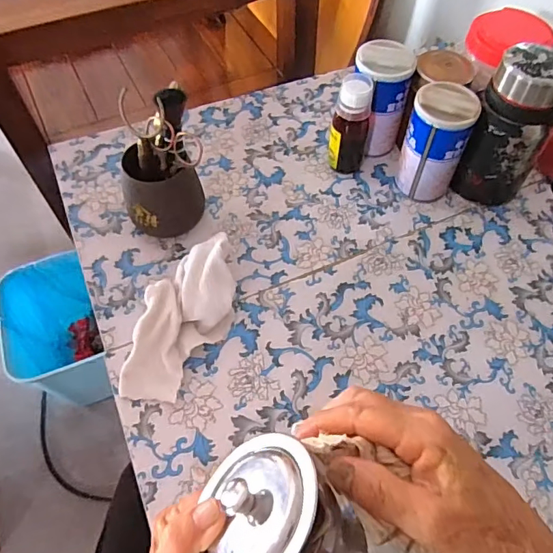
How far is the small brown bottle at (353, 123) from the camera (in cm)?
54.6
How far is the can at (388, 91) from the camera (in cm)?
56.4
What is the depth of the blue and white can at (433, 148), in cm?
53.2
